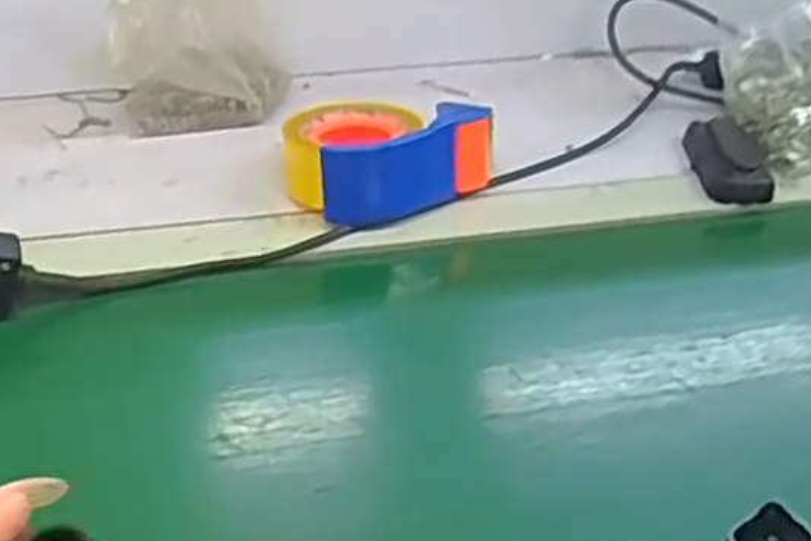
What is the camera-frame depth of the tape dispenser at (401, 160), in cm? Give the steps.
Edge pixels: (285, 172), (491, 158)
Physical size across the view: about 15.9 cm
Apparent size = sqrt((491 - 285)^2 + (172 - 158)^2) = 206 px
Focal length: about 1050 px
Depth = focal length * physical size / apparent size = 1050 * 15.9 / 206 = 81.0 cm
